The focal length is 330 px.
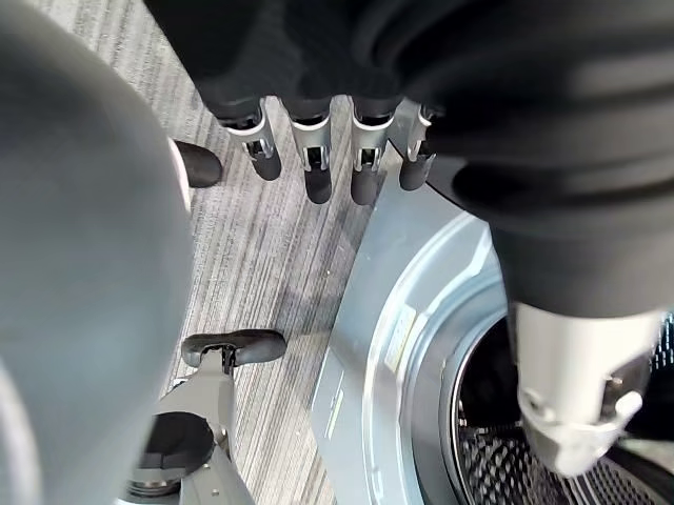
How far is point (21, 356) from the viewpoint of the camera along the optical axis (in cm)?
9.6

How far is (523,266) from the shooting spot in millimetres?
70

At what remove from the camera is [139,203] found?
0.447 feet

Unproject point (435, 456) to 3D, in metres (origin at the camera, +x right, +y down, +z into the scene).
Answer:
(0.103, 0.209, 0.375)

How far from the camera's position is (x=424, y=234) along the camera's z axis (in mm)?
454

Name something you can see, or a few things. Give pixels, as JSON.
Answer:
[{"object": "drum", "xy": [495, 431]}]

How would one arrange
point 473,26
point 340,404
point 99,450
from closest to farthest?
point 473,26, point 99,450, point 340,404

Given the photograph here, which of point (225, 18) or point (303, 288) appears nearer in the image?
point (225, 18)

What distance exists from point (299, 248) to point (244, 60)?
1.870ft

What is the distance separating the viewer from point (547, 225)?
60mm

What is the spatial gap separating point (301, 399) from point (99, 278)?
0.677 metres

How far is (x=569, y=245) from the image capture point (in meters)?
0.061

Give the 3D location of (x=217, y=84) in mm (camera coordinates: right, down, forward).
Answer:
(-32, -47, 83)

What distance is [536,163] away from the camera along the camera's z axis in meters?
0.056

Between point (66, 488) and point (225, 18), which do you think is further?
point (66, 488)

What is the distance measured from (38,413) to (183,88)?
1.778 feet

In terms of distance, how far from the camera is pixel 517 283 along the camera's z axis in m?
0.074

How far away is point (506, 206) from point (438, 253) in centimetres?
37.5
